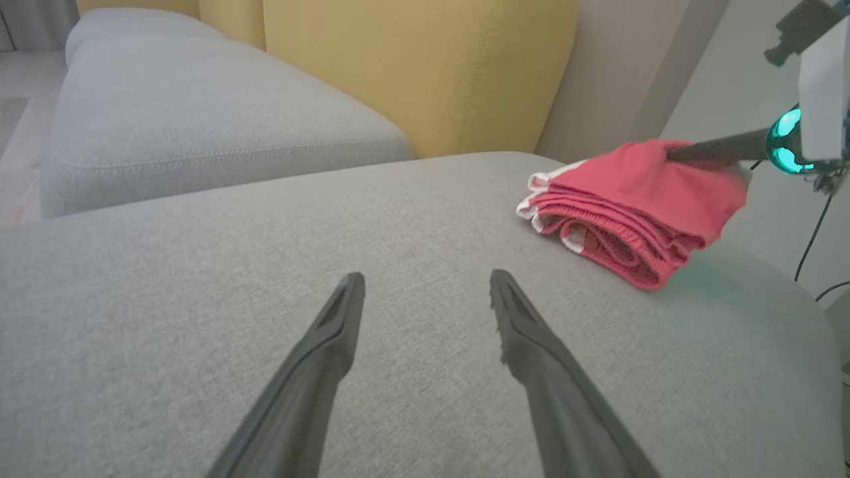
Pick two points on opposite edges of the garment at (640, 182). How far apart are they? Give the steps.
Physical span ~ 13.4 cm
Edges: (598, 262), (664, 140)
Span in the image = sqrt((664 - 598)**2 + (262 - 140)**2) = 139 px
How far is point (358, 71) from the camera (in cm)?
79.3
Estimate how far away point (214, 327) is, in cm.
17.3
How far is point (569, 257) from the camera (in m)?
0.31
